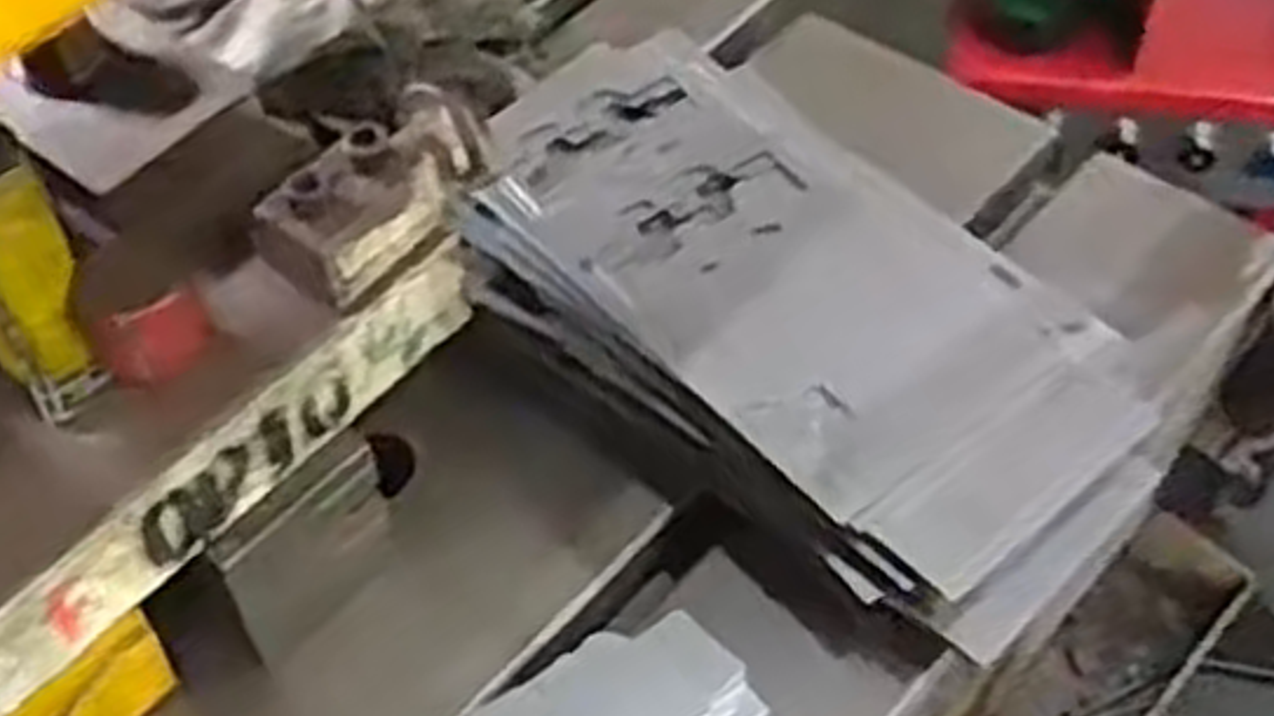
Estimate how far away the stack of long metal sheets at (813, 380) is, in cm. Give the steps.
Edge pixels: (518, 99), (1073, 524)
Real span ≈ 30.3 cm
Span in pixels = sqrt((1073 - 518)^2 + (524 - 99)^2) = 699 px
Focal length ≈ 1570 px
Distance from the camera = focal length * real span / span in pixels = 1570 * 30.3 / 699 = 68.1 cm
